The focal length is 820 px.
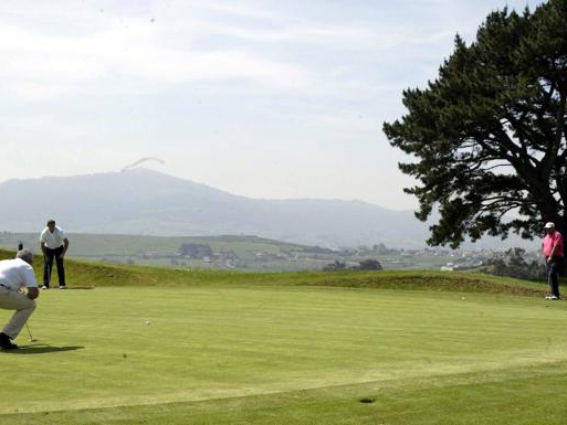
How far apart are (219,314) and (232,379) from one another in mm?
8833

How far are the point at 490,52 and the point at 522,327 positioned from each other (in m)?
36.8

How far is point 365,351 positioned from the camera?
1269 centimetres

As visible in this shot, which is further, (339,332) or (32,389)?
(339,332)

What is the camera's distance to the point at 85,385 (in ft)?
32.4

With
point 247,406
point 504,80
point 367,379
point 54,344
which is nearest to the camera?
point 247,406

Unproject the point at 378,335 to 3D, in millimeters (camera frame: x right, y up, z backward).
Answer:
(1711, -2209, -14792)

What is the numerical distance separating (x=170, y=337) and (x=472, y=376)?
5863 mm

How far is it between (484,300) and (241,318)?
1180 centimetres

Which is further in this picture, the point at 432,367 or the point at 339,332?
the point at 339,332

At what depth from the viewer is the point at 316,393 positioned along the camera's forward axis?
9.28 meters

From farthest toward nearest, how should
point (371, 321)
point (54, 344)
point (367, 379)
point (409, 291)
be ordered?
1. point (409, 291)
2. point (371, 321)
3. point (54, 344)
4. point (367, 379)

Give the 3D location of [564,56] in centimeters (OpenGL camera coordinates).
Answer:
(1659, 921, -4847)

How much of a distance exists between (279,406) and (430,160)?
145 ft

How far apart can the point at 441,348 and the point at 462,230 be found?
41629mm

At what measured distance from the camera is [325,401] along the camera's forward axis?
8.86m

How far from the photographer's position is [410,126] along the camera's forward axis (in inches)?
1980

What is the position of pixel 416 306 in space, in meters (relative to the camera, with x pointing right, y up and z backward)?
(3.60, -2.55, -22.32)

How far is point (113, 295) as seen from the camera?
2620 cm

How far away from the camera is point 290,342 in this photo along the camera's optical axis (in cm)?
1357

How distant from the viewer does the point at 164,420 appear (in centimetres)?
805

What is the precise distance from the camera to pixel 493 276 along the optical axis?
37.0m

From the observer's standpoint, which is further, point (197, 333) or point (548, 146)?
point (548, 146)
